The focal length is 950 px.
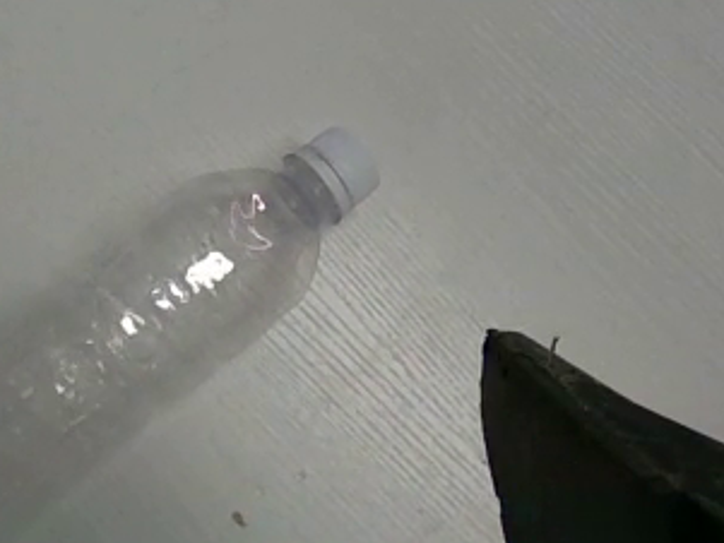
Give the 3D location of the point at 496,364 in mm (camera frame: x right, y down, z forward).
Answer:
(19, 14, 143)

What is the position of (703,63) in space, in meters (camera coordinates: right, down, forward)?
(0.150, -0.092, 0.434)

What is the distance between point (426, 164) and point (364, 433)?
0.12 metres

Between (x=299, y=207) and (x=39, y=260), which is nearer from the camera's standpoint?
(x=39, y=260)

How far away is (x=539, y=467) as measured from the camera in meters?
0.12

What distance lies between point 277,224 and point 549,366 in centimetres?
26.8

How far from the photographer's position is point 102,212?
0.37m

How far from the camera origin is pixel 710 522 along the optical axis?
79 mm

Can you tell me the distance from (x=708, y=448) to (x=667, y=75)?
0.36 meters

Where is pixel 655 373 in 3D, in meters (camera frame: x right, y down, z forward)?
(0.121, 0.042, 0.410)

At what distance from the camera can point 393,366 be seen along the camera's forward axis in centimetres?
38.9

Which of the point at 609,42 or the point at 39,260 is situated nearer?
the point at 39,260

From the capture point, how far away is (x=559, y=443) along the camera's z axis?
0.376 feet

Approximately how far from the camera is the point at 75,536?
35.5 centimetres

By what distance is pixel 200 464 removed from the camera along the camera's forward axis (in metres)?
0.37

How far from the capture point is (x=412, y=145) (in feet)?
1.32

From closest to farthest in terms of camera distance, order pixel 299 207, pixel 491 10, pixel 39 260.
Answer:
1. pixel 39 260
2. pixel 299 207
3. pixel 491 10

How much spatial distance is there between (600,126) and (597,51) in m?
0.03

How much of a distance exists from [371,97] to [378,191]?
0.04 m

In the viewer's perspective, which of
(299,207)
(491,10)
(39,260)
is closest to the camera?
(39,260)

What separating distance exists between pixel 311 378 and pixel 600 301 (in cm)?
12.6

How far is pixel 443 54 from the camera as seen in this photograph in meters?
0.41
